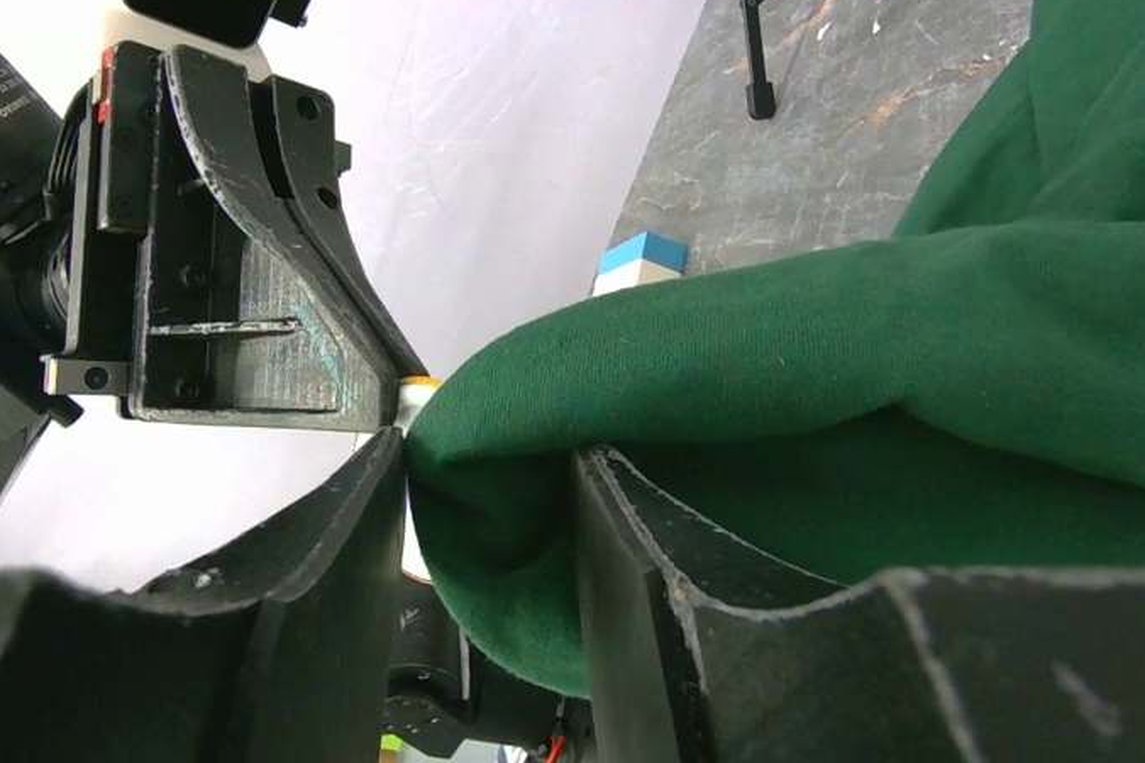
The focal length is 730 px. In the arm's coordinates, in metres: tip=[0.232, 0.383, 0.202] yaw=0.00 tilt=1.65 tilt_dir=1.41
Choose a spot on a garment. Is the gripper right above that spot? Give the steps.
Garment: pixel (864, 339)
Spot straight below the gripper: (1107, 640)
Offset right in the image ~ 0.057 m (as if seen from straight overhead; perspective puts the point's pixel left of the landing spot)
Offset up in the image ~ -0.008 m (as if seen from straight overhead; perspective puts the point's pixel above the landing spot)
Image right, in the arm's axes = (cos(yaw), sin(yaw)) = (cos(0.00), sin(0.00)) = (1.000, 0.000)
Image up, in the arm's axes = (-sin(yaw), cos(yaw)) = (0.000, 1.000)
Move = offset right * image right + offset up * image up = 0.057 * (1.000, 0.000) + (-0.008) * (0.000, 1.000) = (0.057, -0.008) m
New position = tip + move = (0.232, 0.383) + (0.057, -0.008) = (0.289, 0.375) m
Length of the move = sqrt(0.057**2 + (-0.008)**2) = 0.058 m
Lined up (within 0.02 m)? 0.058 >= 0.02, so no
